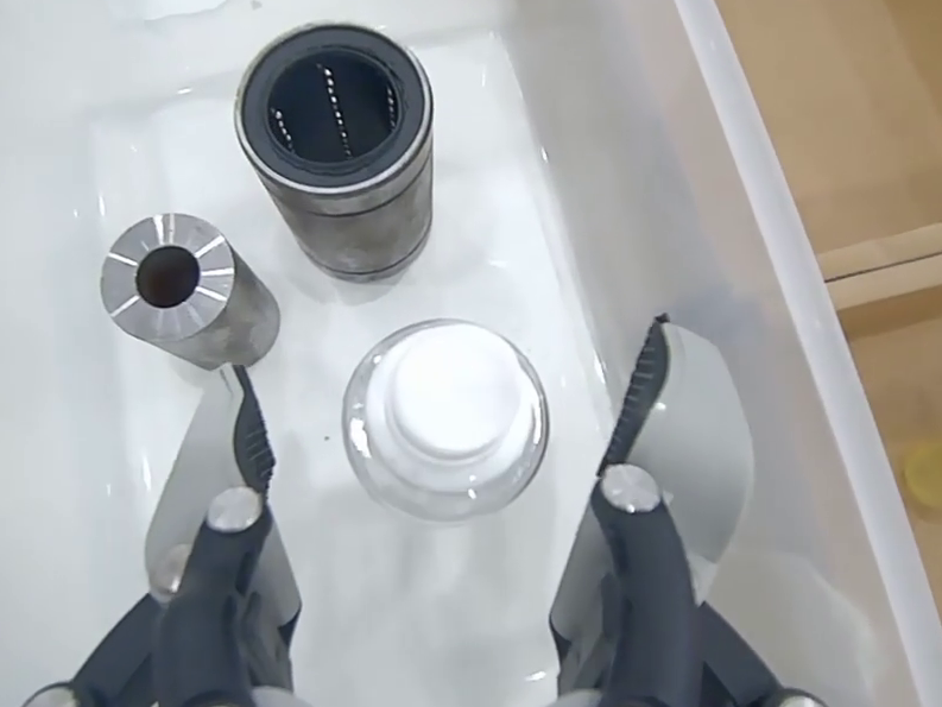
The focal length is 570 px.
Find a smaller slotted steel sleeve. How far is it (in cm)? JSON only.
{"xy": [187, 292], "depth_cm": 16.4}
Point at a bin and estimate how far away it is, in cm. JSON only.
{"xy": [757, 149], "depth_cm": 11.8}
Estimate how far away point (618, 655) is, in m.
0.066
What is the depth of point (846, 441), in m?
0.106
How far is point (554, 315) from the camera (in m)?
0.208
